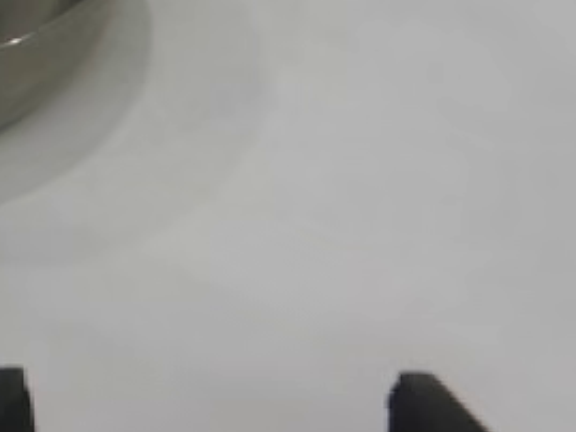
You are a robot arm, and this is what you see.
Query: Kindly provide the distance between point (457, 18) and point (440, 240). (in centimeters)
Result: about 14 cm
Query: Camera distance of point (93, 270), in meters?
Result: about 0.43 m
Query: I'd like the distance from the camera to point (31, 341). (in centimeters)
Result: about 41 cm
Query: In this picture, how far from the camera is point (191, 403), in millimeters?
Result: about 403 mm
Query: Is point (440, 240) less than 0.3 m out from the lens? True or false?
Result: false
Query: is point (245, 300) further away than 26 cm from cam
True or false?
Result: true
